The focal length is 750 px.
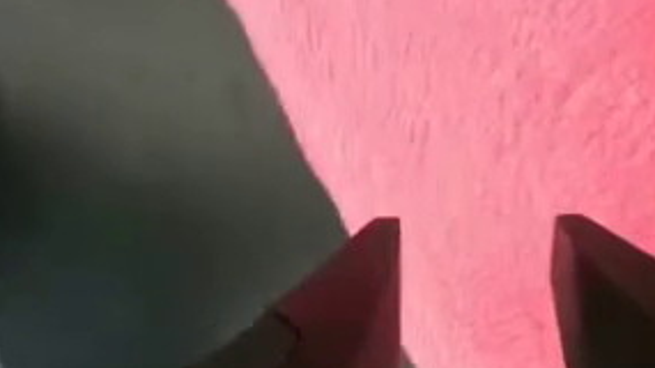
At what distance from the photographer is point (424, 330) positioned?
162 mm

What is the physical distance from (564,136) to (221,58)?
11.2 cm

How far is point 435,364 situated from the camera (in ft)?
0.53

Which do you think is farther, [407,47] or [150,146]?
[150,146]

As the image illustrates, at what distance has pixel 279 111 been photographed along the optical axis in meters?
0.20

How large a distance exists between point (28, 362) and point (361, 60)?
0.855ft

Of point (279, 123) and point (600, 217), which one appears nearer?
point (600, 217)

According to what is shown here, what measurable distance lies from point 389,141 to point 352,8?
1.19 inches

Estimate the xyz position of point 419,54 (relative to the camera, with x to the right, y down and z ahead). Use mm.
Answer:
(19, -27, 152)

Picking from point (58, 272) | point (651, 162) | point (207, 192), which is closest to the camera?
point (651, 162)

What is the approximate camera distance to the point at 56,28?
0.28 meters

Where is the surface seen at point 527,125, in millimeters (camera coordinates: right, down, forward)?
(38, -11, 139)

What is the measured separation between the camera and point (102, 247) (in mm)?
288

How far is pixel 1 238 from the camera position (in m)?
0.35

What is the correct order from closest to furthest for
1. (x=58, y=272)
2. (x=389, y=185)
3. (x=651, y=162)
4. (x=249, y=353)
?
(x=249, y=353) < (x=651, y=162) < (x=389, y=185) < (x=58, y=272)

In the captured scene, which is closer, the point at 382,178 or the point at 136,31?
the point at 382,178

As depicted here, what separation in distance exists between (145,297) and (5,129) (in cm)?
11.3

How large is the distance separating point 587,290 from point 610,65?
2.23 inches

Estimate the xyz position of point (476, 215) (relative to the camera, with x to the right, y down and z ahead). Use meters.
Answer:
(0.030, 0.006, 0.150)

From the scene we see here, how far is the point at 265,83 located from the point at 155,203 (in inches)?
2.93

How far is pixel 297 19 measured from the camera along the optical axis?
0.567 ft

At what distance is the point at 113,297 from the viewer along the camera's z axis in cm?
28.9

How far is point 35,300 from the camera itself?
0.34 meters
